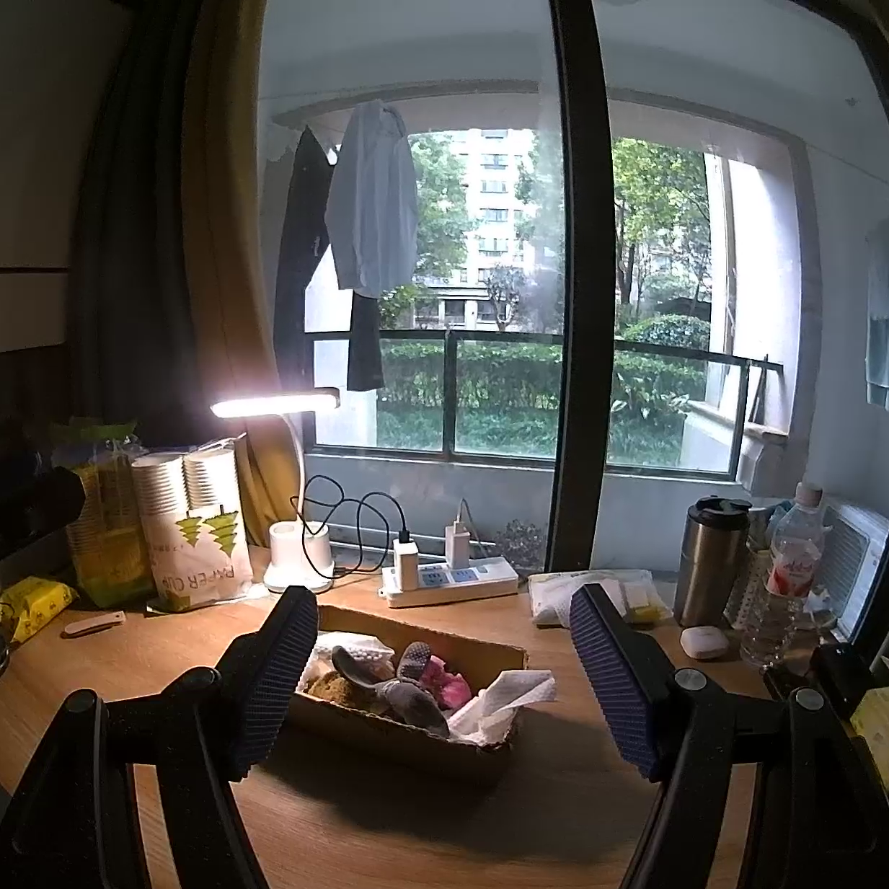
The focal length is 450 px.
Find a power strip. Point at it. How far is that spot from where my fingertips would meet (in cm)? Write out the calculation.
Where the fingertips would meet: at (447, 593), depth ≈ 12.9 cm
Power strip: at (487, 577), depth ≈ 62.4 cm
Forward = object depth − fingertip depth = 62.4 − 12.9 = 49.5 cm
Right of the fingertips ≈ 6.3 cm
Down from the fingertips ≈ 11.7 cm
Distance = √(forward² + right² + down²) = √(49.5² + 6.3² + 11.7²) = 51.3 cm
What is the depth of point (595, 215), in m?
0.572
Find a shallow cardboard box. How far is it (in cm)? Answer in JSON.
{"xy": [479, 662], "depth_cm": 41.3}
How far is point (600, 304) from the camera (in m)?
0.599
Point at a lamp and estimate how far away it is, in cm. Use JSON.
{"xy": [299, 554], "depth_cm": 62.6}
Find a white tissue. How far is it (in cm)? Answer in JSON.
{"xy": [484, 720], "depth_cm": 31.7}
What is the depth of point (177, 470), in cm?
49.3
